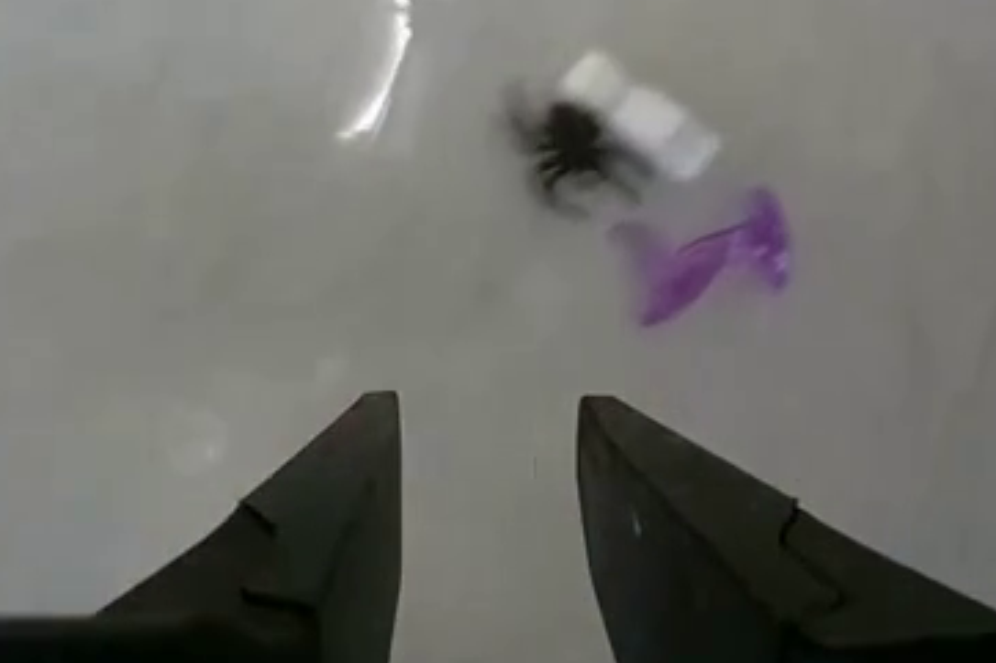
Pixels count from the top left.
Prompt: Should the jaws be shifted right to match up with the black spider seen at column 565, row 147?
Response: yes

Prompt: how far till the fingertips are even with the black spider seen at column 565, row 147
Response: 93 millimeters

Prompt: Compute the up-down displacement of the black spider seen at column 565, row 147 from the gripper's pointing axis in the gripper frame.
Response: up 16 millimeters

